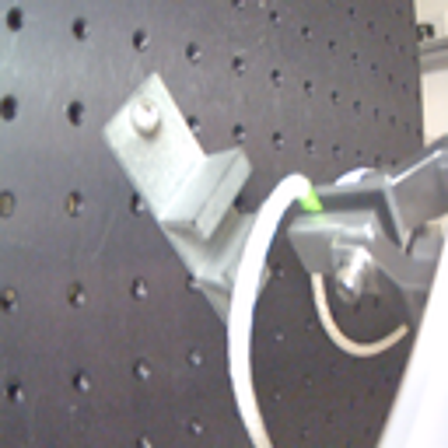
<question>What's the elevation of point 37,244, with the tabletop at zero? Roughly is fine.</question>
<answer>Its height is 0 cm.</answer>
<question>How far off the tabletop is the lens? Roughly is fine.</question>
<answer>The camera is at 13 cm.</answer>
